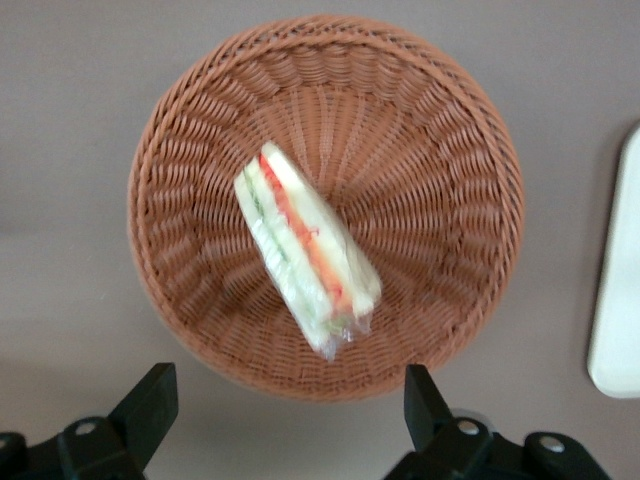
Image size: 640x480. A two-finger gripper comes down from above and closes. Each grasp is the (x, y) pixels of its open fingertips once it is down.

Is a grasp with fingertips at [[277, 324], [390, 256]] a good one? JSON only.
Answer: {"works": true}

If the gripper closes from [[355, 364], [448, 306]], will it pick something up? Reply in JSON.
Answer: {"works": false, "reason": "misses"}

